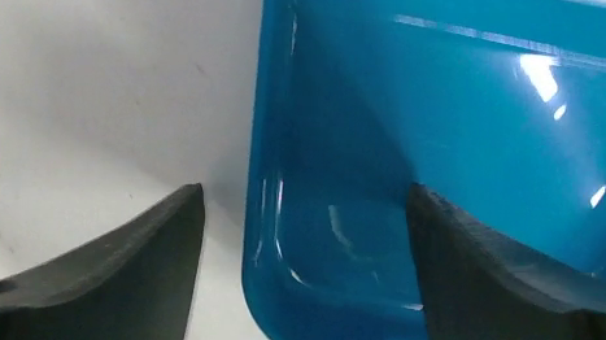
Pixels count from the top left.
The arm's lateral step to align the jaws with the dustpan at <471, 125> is 4.9 cm to the right.
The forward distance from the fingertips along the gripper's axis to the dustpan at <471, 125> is 0.8 cm.
